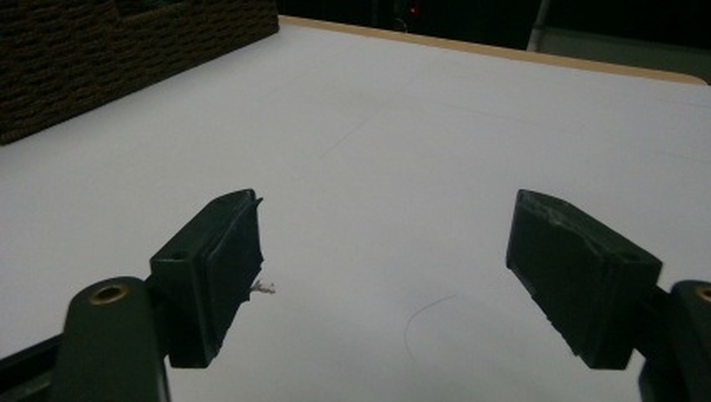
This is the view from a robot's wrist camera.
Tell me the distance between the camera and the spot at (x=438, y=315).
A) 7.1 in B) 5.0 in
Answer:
A) 7.1 in
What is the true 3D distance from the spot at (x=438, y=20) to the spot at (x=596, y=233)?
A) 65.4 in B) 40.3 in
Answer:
A) 65.4 in
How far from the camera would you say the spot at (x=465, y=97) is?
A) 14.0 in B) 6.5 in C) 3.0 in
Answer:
A) 14.0 in
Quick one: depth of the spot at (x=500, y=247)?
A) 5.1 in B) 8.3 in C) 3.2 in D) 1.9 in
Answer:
B) 8.3 in
